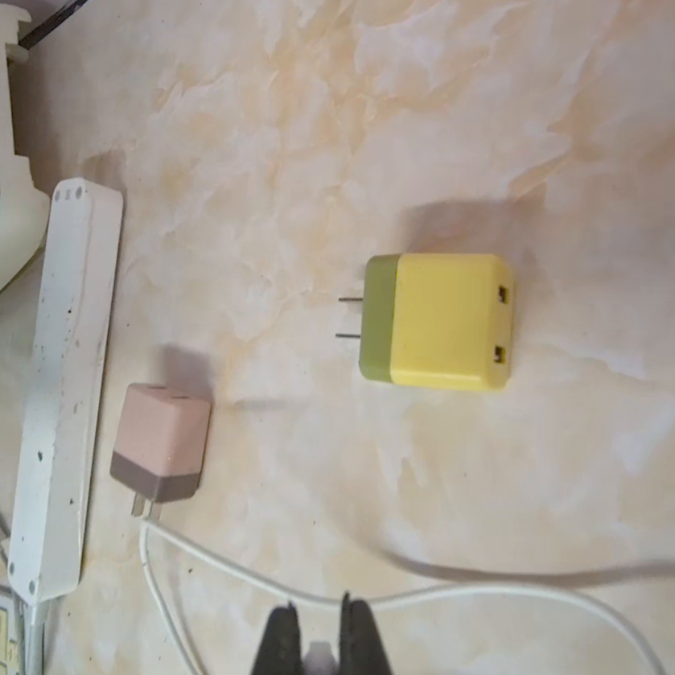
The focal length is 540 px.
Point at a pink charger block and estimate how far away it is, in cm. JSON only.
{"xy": [160, 438], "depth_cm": 25.2}
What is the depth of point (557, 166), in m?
0.184
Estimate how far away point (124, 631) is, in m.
0.296
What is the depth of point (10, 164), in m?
0.346
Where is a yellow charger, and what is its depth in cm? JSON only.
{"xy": [434, 300], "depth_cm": 17.9}
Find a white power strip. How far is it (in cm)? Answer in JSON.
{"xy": [84, 206], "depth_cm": 30.9}
